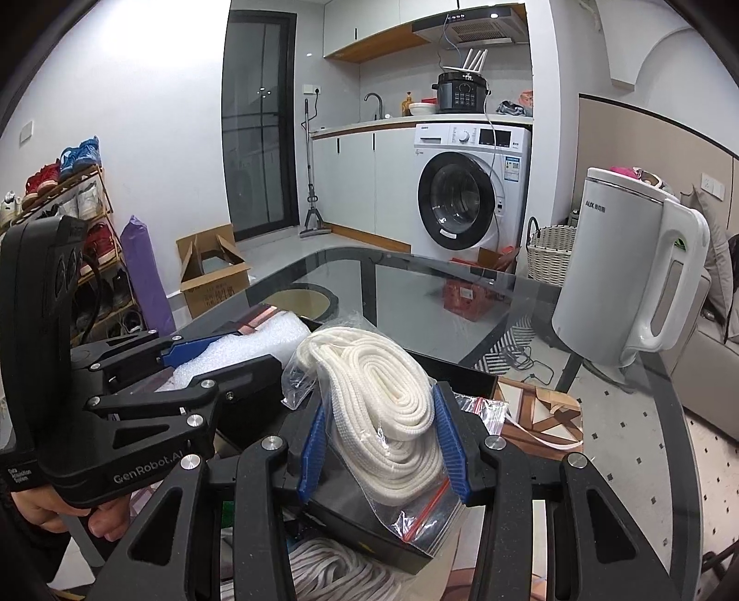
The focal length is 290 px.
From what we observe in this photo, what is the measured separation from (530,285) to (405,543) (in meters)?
0.490

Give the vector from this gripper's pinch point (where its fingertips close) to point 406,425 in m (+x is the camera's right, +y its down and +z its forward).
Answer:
(0.007, 0.002, -0.030)

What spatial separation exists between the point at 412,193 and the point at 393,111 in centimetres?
104.0

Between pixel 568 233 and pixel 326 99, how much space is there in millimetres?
2223

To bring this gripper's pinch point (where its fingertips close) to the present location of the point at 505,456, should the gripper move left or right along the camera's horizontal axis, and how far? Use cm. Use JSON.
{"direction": "right", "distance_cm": 3.3}

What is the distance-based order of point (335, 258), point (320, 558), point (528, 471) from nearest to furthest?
1. point (528, 471)
2. point (320, 558)
3. point (335, 258)

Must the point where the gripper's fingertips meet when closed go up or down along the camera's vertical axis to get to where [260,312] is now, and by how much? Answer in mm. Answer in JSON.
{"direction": "up", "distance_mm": 48}

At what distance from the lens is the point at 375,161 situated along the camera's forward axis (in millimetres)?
1660

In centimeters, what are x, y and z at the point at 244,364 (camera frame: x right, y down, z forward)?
(-7.3, 2.3, 13.4)

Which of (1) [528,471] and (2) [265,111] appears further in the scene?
(2) [265,111]

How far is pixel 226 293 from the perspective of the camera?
116.5cm

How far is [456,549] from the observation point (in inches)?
5.24

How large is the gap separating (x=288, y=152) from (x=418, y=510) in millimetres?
2537

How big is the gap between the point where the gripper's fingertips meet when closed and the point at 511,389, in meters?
0.179

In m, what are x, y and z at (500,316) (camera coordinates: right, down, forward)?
(0.171, -0.006, 0.390)

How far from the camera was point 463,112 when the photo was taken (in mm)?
1111

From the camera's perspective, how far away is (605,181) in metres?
0.207

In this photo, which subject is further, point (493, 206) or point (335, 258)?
point (493, 206)

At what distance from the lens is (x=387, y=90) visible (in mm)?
1822

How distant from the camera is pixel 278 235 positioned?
2.249m

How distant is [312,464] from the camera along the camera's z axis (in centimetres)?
7.6

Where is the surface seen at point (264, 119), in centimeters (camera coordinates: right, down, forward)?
(-94.8, -160.3, 169.9)

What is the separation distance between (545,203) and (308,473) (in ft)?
4.277

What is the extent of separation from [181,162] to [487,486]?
64.49 inches

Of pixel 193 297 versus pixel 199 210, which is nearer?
pixel 193 297

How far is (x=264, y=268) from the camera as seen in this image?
173.6 cm

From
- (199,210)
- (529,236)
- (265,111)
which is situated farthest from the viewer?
(265,111)
